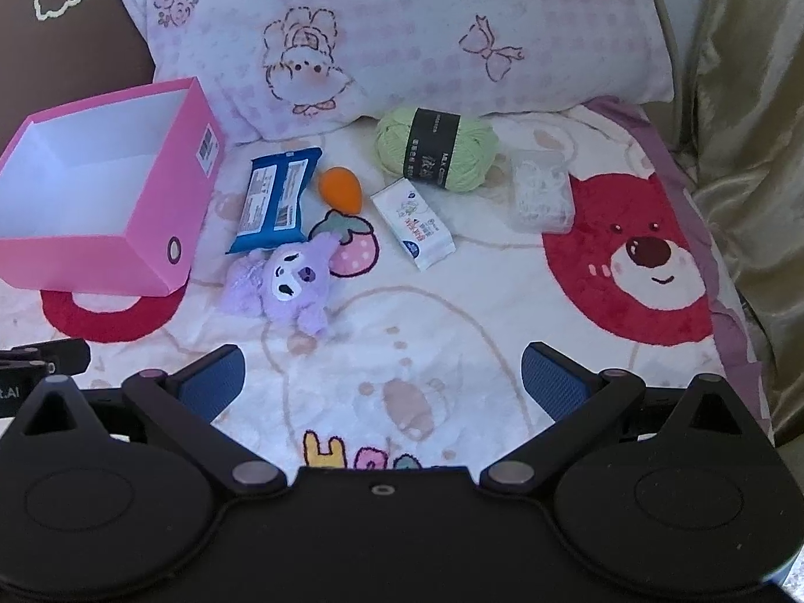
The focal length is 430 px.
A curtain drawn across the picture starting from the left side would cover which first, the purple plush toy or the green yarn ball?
The purple plush toy.
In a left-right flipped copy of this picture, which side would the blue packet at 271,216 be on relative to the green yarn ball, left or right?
Right.
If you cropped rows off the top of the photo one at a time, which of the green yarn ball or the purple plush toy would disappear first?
The green yarn ball.
